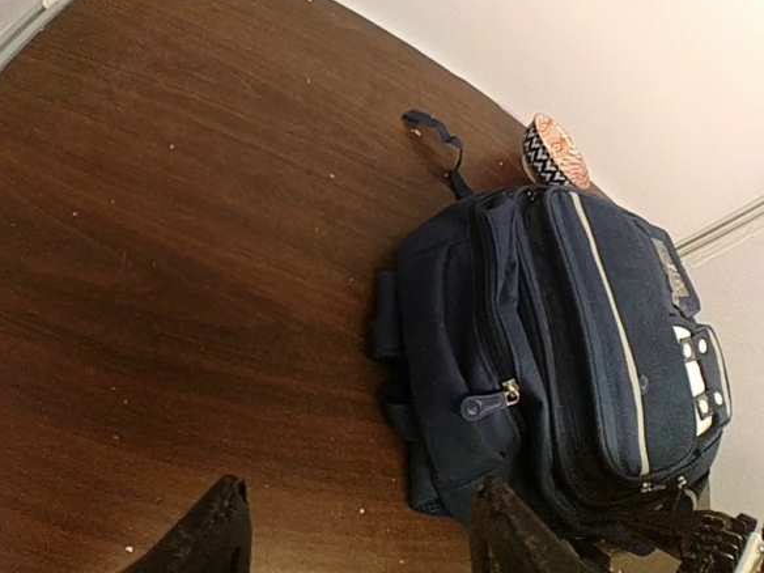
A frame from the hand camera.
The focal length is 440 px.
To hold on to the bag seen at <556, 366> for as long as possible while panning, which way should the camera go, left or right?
right
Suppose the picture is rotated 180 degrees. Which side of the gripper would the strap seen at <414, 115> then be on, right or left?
left
